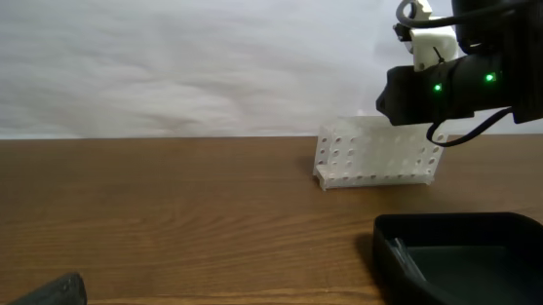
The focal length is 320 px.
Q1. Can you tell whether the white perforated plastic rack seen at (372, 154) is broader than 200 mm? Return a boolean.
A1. False

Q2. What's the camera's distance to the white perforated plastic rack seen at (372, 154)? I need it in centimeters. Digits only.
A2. 45.1

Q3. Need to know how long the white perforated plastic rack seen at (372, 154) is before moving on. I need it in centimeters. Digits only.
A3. 17.7

